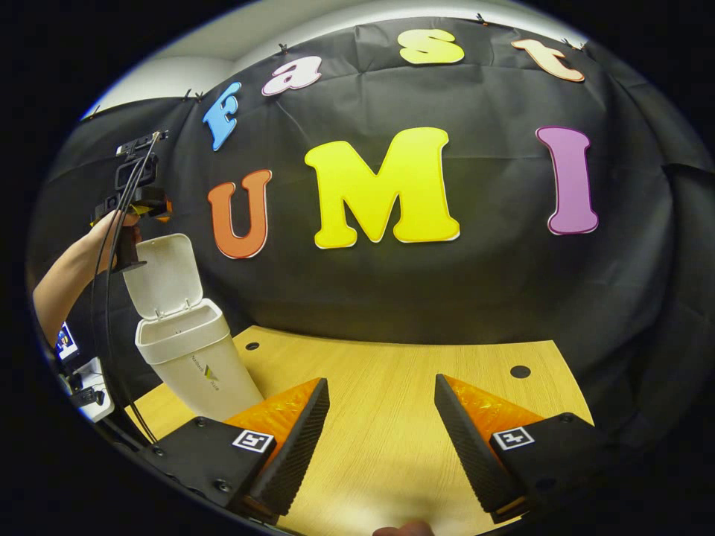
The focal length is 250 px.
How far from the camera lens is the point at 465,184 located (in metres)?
0.441

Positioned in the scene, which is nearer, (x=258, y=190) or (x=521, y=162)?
(x=521, y=162)

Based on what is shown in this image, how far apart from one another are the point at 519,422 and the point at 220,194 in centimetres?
89.9

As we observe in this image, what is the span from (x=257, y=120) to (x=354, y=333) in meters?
0.845

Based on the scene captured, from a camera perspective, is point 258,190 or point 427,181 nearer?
point 427,181

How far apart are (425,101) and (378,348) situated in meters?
0.779

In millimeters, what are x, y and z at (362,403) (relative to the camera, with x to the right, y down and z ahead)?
(3, 339, 450)

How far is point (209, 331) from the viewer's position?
1.186 feet

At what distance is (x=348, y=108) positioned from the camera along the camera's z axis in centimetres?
50.3

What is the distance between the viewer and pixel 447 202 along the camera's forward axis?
1.527ft

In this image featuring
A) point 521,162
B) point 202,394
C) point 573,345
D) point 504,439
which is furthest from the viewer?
point 573,345

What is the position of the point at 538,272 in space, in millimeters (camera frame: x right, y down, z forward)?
(418, 7, 436)

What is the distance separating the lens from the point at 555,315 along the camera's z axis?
0.462 m

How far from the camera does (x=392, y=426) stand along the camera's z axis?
0.368 metres

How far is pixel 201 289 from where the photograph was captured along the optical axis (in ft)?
1.701

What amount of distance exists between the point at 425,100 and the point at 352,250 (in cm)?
47.7

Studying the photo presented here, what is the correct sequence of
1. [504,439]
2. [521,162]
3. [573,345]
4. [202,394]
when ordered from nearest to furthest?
[504,439]
[202,394]
[521,162]
[573,345]

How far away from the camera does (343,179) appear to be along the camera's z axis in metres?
0.537

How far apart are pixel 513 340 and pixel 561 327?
0.508 feet

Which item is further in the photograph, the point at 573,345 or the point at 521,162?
the point at 573,345

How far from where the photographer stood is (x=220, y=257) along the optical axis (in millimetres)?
744

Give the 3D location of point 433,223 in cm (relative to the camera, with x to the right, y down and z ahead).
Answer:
(16.1, -11.0, 48.8)

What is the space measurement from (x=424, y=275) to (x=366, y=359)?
312 mm
